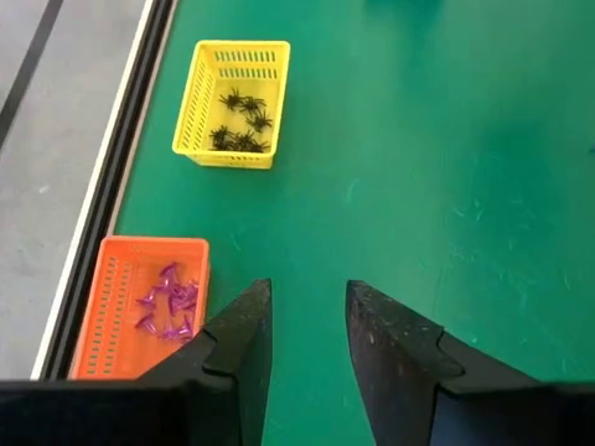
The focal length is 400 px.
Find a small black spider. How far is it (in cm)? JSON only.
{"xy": [252, 103], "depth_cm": 50.2}
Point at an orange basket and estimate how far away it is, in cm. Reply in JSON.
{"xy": [119, 351], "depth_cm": 41.9}
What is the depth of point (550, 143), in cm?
44.5
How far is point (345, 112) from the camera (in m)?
0.49
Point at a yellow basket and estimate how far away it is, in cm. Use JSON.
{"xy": [243, 66], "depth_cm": 49.8}
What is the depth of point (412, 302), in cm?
40.7
